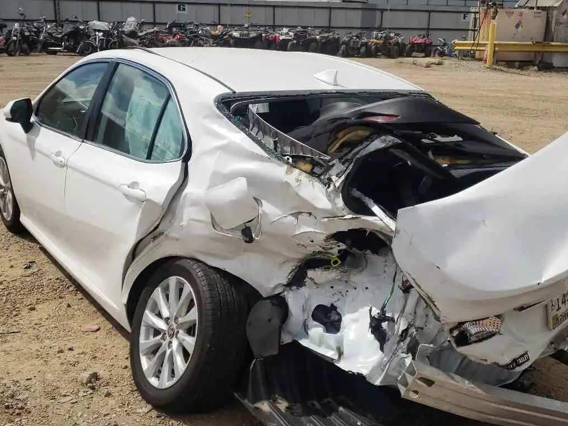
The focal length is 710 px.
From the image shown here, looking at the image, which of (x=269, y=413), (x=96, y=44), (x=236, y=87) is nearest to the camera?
(x=269, y=413)

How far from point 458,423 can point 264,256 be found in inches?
50.0

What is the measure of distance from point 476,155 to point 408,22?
36.7 meters

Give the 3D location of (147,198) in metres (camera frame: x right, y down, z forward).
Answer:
(-0.67, -0.07, 3.49)

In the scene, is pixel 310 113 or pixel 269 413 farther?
pixel 310 113

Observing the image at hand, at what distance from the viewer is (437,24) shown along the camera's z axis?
3842 cm

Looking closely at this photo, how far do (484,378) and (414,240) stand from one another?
759 millimetres

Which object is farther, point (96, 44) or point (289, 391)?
point (96, 44)

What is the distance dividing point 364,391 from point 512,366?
70cm

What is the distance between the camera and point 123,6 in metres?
35.2

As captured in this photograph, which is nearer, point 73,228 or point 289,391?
point 289,391

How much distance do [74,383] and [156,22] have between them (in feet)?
110

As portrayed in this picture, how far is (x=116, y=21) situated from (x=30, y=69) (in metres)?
13.6

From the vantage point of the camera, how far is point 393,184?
3.12 metres

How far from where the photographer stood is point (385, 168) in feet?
10.1

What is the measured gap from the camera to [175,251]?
11.0 feet

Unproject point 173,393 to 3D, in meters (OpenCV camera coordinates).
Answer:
(-0.52, 0.84, 3.24)

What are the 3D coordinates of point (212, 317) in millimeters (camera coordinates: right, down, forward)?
(-317, 461, 3089)

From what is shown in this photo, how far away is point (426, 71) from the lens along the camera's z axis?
2317cm

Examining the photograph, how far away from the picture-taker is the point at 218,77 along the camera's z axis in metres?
3.76

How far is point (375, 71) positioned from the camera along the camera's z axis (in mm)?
4571

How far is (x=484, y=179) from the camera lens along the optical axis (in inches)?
126

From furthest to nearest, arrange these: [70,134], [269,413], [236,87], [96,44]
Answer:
[96,44] → [70,134] → [236,87] → [269,413]
